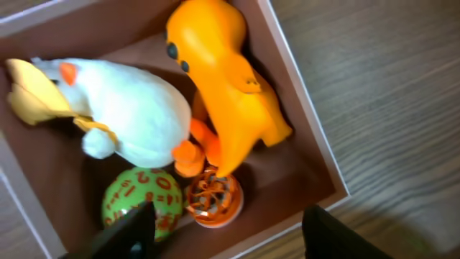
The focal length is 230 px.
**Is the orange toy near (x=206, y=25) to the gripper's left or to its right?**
The answer is left.

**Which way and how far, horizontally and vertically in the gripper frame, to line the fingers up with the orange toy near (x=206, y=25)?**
Move 0.018 metres left and 0.066 metres up.

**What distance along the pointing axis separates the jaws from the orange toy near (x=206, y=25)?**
Approximately 0.123 metres.

